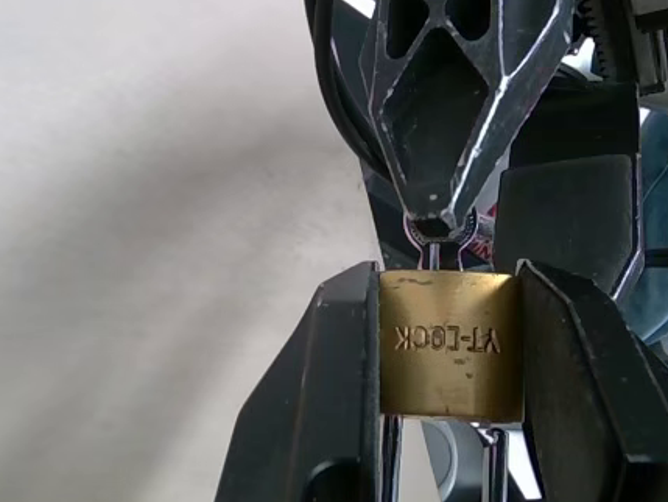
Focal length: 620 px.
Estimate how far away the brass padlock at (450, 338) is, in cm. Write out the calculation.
Physical span: about 2.2 cm
Edge pixels: (450, 272), (450, 417)
Span in the image = 417 - 272 = 145 px
Depth = focal length * physical span / span in the image = 620 * 2.2 / 145 = 9.4 cm
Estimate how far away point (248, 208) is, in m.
0.342
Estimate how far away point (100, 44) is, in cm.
35.5
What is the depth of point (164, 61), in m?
0.379
